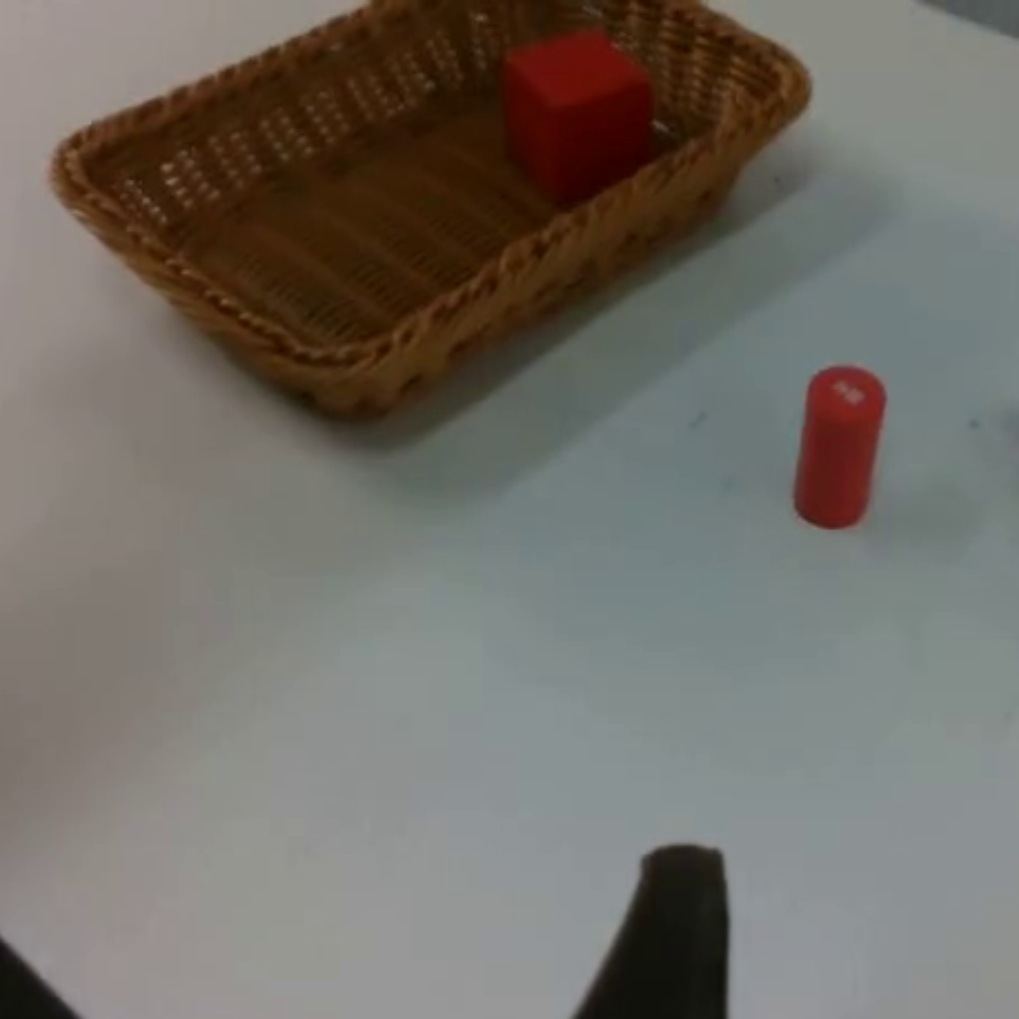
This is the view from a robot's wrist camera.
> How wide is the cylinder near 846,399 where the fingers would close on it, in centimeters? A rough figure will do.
Close to 3 centimeters.
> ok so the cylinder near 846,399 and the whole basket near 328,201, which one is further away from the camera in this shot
That's the whole basket.
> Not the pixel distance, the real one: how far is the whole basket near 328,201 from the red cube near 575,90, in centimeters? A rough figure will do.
Looks like 13 centimeters.
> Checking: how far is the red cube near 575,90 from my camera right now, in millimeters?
It's about 603 millimeters away.
